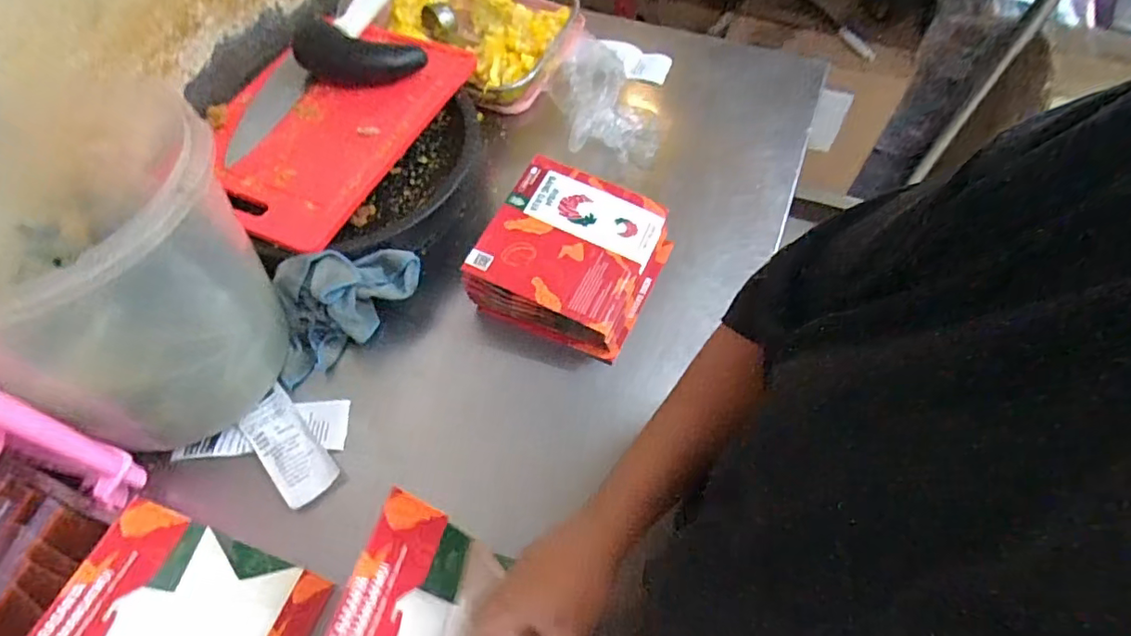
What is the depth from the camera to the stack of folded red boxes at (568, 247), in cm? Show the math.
Edges: (490, 220), (647, 298)
Actual size across the line of sight ≈ 18.7 cm
Size in the image = sqrt((647 - 490)^2 + (298 - 220)^2) = 175 px
Focal length ≈ 560 px
Distance from the camera = focal length * actual size / size in the image = 560 * 18.7 / 175 = 59.8 cm
